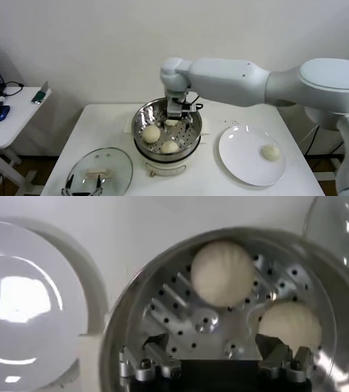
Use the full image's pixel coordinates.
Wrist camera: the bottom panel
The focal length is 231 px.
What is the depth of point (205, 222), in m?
0.43
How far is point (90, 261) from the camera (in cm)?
42.8
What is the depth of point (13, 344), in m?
0.44
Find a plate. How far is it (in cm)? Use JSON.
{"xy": [18, 304], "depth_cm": 43.1}
